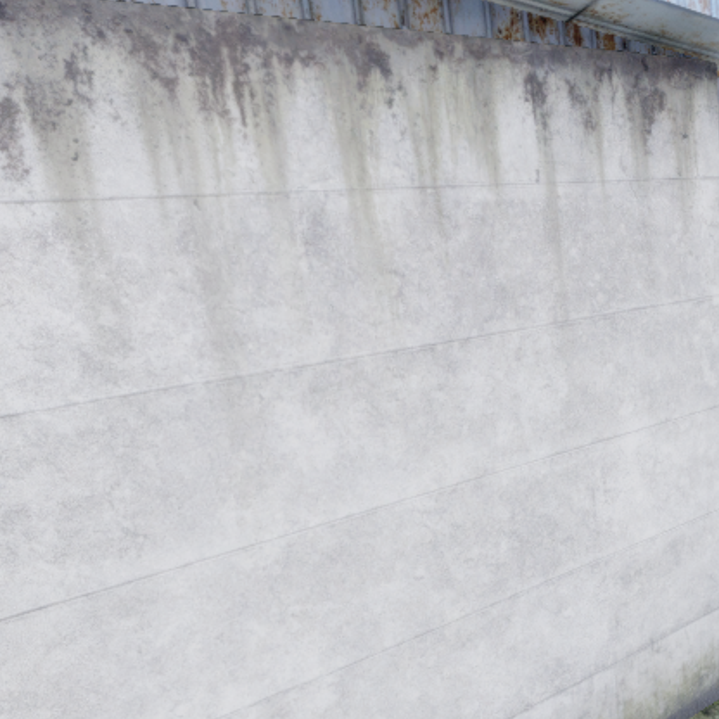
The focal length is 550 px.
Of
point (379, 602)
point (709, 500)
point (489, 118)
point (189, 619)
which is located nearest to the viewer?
point (189, 619)

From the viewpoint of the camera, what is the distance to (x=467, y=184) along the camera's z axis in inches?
208

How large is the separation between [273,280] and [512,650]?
4.43 metres

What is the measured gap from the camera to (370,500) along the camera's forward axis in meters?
4.85

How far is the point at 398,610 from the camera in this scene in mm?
4955

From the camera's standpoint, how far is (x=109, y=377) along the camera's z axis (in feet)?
13.2

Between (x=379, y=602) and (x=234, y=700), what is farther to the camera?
(x=379, y=602)

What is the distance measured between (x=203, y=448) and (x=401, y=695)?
3.04 m

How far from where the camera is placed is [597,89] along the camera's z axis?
5.94 m

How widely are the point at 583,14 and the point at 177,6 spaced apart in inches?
151

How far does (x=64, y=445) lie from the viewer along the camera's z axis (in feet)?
12.8

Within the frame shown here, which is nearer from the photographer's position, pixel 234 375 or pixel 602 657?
pixel 234 375

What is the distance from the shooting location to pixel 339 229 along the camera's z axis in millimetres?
4755

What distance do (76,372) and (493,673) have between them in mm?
4822

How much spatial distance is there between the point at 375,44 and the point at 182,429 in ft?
11.7

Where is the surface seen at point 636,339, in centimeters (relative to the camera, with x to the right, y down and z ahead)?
(313, -20, 621)

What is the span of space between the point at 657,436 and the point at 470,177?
3733 millimetres

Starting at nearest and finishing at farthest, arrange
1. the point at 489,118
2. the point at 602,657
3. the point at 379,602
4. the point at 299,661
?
the point at 299,661
the point at 379,602
the point at 489,118
the point at 602,657

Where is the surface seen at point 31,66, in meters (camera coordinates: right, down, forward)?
(-2.15, -1.90, 3.88)

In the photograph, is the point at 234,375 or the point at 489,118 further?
the point at 489,118

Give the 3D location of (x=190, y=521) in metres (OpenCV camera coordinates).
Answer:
(-1.30, 1.27, 4.22)

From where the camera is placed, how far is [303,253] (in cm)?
462

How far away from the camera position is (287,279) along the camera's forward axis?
457cm
